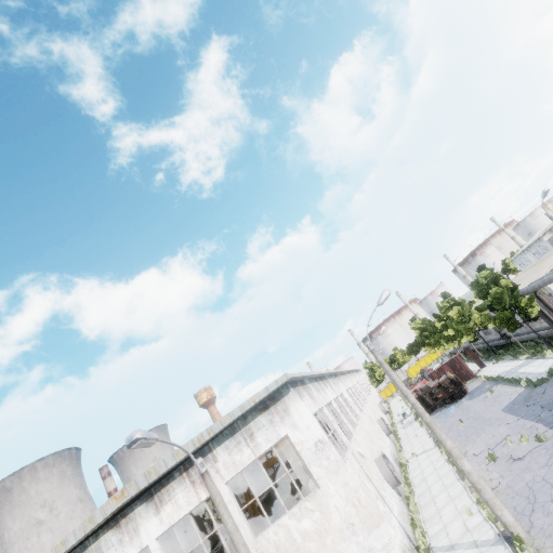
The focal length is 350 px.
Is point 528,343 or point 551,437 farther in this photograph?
point 528,343

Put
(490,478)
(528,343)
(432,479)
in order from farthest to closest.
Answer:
(528,343)
(432,479)
(490,478)

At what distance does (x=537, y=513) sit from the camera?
44.2 feet

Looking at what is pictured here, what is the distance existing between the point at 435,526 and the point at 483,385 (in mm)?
21815

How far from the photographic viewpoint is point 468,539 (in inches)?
607

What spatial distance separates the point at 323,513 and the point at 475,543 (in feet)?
21.3

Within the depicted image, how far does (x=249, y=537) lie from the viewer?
1637cm

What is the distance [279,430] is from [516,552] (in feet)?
32.6

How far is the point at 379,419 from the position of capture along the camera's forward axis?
39.9 metres

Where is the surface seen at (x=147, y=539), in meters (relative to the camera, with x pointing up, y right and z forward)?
(-12.21, -5.88, 17.64)

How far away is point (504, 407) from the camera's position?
2569 centimetres

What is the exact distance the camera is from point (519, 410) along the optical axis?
75.8 feet

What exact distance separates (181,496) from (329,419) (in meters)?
8.57

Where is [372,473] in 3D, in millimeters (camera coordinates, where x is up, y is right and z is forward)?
(-11297, 5686, 20424)

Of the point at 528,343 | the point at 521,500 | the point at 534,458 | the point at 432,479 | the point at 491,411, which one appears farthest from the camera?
the point at 528,343

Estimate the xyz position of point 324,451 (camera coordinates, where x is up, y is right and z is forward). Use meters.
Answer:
(-7.94, 2.28, 16.27)

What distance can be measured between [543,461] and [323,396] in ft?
38.8

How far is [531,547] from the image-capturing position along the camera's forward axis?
12.3 metres

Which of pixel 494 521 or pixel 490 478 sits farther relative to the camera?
pixel 490 478

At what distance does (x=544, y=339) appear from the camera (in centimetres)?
2881

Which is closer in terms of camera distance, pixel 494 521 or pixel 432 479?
pixel 494 521

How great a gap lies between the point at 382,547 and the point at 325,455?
13.1ft

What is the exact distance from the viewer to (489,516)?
1516 cm
